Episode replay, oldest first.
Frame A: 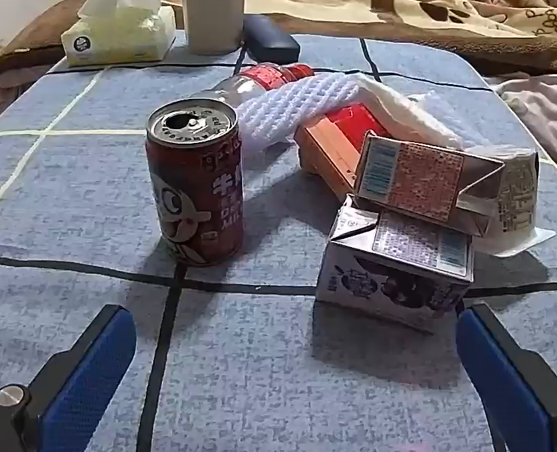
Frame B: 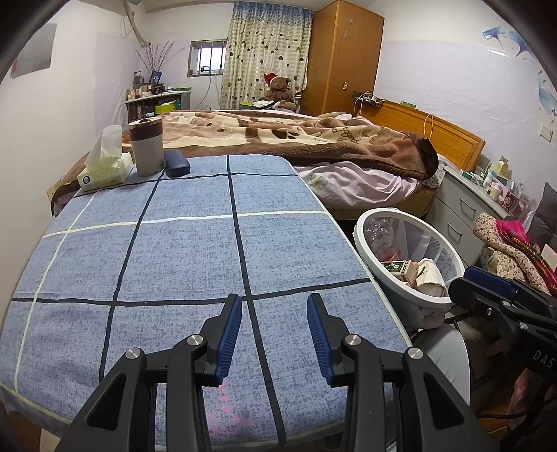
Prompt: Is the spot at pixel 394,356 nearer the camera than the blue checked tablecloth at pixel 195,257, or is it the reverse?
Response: The spot at pixel 394,356.

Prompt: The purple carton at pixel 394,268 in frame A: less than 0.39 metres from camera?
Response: Yes.

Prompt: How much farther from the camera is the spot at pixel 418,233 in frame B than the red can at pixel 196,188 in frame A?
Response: 0.199 metres.

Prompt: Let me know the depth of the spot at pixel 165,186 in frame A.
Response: 0.206 metres.

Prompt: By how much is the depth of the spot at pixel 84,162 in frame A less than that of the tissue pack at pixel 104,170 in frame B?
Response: 0.047 metres.

